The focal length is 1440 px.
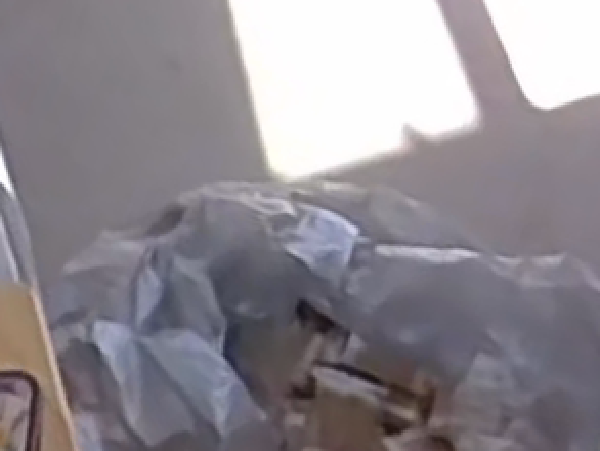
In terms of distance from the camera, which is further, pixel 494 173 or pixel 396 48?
pixel 396 48

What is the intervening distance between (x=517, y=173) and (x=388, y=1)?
41.2cm

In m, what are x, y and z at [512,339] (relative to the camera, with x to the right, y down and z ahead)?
(0.177, 0.094, 1.214)

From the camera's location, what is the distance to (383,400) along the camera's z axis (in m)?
1.208

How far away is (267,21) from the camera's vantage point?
1.823m

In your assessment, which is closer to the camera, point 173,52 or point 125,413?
point 125,413

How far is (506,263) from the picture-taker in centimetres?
115.4

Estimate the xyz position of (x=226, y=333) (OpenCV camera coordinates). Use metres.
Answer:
(-0.058, 0.085, 1.143)

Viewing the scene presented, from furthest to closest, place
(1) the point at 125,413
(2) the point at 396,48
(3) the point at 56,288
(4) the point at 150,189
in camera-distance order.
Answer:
(2) the point at 396,48, (4) the point at 150,189, (3) the point at 56,288, (1) the point at 125,413

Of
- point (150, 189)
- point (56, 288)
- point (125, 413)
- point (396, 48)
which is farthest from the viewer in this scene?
point (396, 48)

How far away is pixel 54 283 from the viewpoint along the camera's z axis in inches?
49.36

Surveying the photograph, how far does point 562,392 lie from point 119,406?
1.163ft

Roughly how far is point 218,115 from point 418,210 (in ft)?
1.130

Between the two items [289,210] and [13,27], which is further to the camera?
[13,27]

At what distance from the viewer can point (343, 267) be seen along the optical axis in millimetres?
1157

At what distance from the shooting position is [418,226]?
1.252m

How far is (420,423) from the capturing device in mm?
1198

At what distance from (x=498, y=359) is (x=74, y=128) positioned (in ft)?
1.658

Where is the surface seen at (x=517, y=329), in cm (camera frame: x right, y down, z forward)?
(18.0, 8.5, 120.7)

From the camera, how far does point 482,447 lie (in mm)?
1167

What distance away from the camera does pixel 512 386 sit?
1222 mm

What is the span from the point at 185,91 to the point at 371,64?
1.095ft

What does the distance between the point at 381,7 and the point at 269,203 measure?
0.682 m
